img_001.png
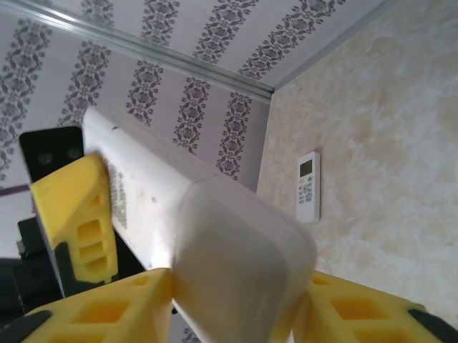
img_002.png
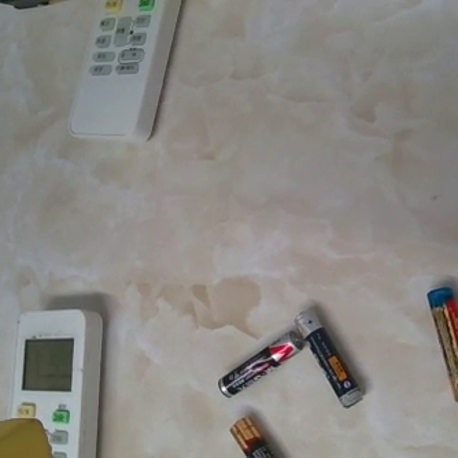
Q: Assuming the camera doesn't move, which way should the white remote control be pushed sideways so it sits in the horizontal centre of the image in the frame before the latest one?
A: left
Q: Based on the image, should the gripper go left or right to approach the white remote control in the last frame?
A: left
